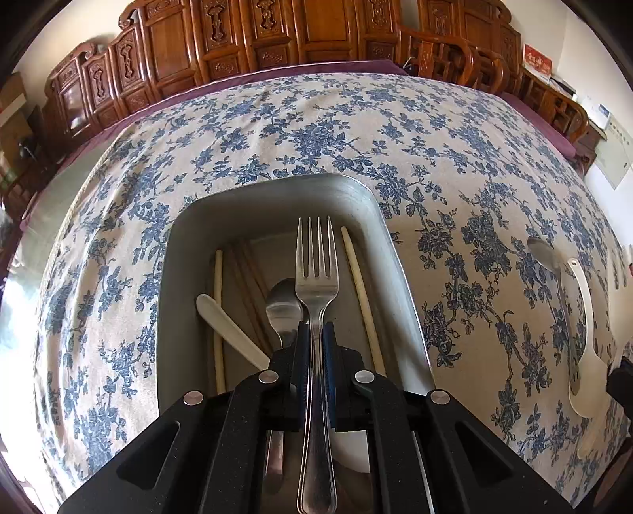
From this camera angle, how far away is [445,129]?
26.7 centimetres

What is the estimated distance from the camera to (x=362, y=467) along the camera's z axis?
0.344ft

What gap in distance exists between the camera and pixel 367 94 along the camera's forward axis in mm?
323

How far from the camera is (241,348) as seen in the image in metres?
0.13

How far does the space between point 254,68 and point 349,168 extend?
100.9 cm

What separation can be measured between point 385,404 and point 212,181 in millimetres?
244

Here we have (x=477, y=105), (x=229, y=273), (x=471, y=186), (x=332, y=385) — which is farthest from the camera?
(x=477, y=105)

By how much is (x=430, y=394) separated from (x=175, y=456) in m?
0.08

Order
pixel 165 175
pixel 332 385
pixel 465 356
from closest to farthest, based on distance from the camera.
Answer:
pixel 332 385
pixel 465 356
pixel 165 175

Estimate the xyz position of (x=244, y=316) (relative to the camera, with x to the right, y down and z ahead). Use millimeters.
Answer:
(-47, 31, 155)

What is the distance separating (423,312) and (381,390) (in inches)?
3.75

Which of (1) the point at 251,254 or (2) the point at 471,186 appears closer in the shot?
(1) the point at 251,254

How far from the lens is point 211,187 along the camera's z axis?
0.22 m

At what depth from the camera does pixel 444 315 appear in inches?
5.88

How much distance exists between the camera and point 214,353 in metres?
0.14

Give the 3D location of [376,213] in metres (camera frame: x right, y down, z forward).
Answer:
(0.033, -0.031, 0.129)

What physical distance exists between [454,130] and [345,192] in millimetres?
268

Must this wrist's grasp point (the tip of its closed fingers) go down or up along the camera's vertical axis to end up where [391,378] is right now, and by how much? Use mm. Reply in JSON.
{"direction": "down", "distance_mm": 31}

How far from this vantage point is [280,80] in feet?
1.23

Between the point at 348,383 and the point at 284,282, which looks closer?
the point at 348,383

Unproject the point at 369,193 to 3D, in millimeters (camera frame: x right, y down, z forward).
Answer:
(30, -43, 132)

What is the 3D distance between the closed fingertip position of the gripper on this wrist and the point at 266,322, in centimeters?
3.9

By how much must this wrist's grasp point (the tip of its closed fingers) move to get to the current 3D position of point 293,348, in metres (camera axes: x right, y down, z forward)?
(-0.009, -0.001, -0.032)

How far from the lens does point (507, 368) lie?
0.12m

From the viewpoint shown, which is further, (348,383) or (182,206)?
(182,206)

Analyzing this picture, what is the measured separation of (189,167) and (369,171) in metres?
0.21

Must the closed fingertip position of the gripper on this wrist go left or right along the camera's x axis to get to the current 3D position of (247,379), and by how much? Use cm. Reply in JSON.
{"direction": "left", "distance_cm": 2.4}
